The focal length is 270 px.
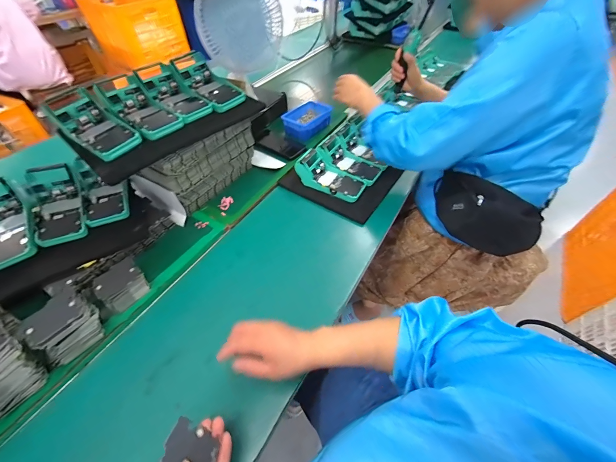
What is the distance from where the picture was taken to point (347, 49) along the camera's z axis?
55.30 inches

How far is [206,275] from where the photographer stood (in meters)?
0.525

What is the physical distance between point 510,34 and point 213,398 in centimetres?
78.9

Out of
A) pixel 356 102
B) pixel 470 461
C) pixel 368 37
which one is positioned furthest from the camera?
pixel 368 37

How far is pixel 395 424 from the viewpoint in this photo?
0.811 feet

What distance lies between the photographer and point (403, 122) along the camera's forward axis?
0.540 m

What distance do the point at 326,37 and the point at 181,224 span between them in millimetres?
1191

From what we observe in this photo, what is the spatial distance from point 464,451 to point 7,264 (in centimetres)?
70.8

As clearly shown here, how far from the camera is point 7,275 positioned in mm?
489

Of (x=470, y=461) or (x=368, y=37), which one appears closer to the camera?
(x=470, y=461)

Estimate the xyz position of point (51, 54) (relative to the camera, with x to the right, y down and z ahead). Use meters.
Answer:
(-1.653, -1.135, 1.729)

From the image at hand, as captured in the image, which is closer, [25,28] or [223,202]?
[223,202]

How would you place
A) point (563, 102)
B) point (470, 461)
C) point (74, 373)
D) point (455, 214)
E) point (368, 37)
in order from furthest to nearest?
point (368, 37) > point (455, 214) > point (563, 102) > point (74, 373) > point (470, 461)

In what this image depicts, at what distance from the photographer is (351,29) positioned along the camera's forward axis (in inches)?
52.78

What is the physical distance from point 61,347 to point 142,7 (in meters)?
2.232

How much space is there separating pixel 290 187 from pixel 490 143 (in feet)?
1.452

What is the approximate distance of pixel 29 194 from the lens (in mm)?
530

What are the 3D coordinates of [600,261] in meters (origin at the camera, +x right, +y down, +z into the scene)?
(1.269, 0.131, 1.168)

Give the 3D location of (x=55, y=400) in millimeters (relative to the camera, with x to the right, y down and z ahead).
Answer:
(-369, 247, 391)

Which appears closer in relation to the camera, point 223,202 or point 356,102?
point 223,202

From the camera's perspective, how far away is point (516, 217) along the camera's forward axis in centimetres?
59.3

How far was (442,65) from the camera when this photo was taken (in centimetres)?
108.9

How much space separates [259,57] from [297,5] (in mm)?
1293
